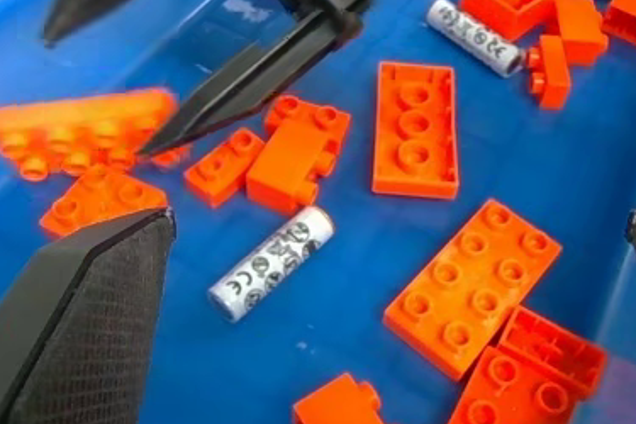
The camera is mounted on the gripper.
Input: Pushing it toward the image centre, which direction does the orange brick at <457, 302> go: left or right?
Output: Left
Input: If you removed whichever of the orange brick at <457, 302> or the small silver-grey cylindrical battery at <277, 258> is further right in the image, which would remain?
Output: The small silver-grey cylindrical battery
